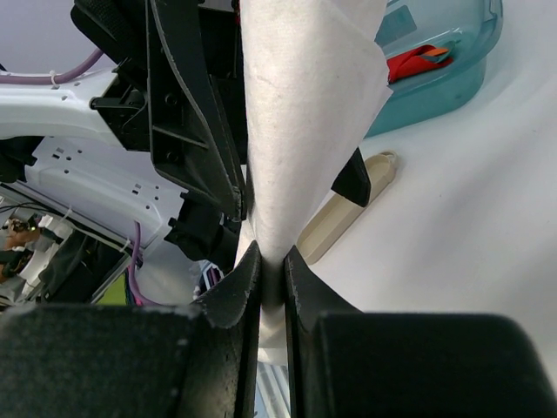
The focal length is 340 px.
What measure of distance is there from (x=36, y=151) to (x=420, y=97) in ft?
1.633

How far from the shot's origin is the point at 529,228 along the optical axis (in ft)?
1.083

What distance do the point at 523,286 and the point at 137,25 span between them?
1.250ft

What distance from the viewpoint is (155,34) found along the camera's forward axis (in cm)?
16.6

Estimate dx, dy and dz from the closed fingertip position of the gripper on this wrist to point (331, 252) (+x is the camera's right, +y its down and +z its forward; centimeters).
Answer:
(7.4, 4.4, 32.7)

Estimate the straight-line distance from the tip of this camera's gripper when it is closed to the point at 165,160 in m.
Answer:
0.083

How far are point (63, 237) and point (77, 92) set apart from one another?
841 mm

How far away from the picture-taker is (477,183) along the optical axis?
0.390 m

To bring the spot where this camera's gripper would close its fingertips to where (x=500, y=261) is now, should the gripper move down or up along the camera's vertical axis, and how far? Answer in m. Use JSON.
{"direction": "down", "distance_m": 0.034}

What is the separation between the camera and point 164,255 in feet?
2.584

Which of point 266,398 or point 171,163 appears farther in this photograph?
point 266,398

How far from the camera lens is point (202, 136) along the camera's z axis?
158mm

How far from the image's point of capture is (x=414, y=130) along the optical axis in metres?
0.497

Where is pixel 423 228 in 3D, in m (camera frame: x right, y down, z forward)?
(0.171, 0.024, 0.404)

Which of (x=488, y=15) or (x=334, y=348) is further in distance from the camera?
(x=488, y=15)

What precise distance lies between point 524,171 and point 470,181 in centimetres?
5.3

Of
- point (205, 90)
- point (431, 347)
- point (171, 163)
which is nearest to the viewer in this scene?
point (431, 347)

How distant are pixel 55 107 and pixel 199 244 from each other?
258mm

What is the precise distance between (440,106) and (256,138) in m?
0.432

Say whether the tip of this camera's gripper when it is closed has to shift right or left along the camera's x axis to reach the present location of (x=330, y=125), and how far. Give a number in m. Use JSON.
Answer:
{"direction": "right", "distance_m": 0.019}

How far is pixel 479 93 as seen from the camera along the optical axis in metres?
0.458

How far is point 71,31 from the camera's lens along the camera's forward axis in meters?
0.611

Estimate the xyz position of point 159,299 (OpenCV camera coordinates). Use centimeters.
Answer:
(-24.8, 18.7, 70.1)

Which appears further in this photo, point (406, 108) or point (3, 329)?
point (406, 108)

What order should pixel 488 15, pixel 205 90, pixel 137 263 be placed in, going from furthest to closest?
1. pixel 137 263
2. pixel 488 15
3. pixel 205 90

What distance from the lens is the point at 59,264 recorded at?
0.898 metres

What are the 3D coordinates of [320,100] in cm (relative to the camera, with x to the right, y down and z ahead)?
(1.2, -3.3, 10.3)
